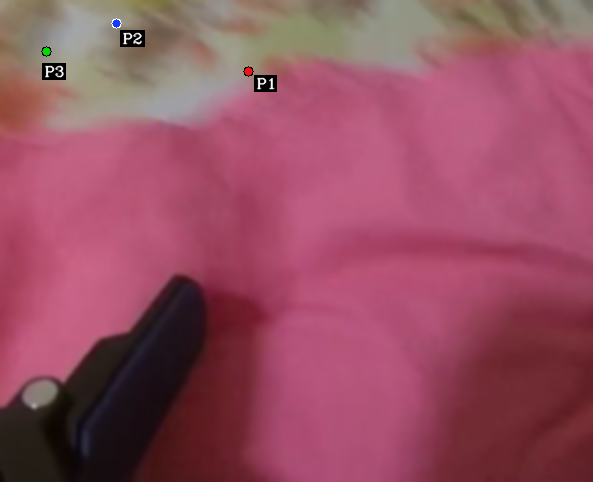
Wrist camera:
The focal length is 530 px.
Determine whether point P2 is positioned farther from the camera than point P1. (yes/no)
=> yes
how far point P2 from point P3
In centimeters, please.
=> 5.5 centimeters
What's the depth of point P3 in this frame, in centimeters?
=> 32.6 centimeters
